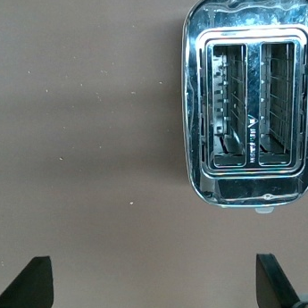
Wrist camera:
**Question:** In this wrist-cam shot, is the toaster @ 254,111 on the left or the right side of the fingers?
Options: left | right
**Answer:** right

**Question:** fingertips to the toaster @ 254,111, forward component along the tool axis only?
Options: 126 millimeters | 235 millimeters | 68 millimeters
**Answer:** 235 millimeters

